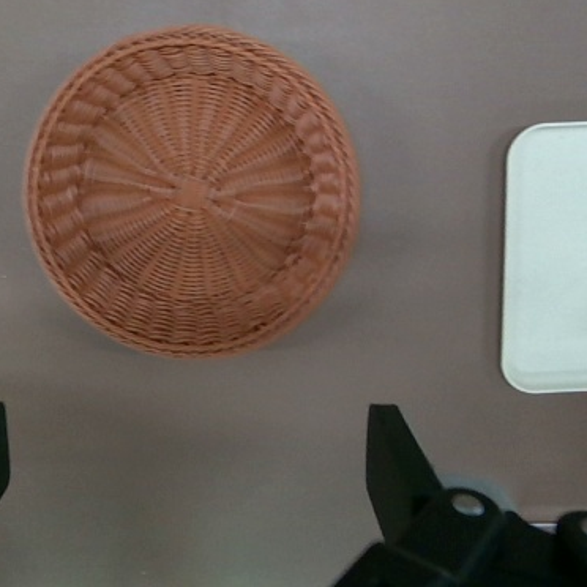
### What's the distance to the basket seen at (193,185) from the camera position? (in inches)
22.7 inches

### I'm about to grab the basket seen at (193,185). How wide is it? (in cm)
29.0 centimetres

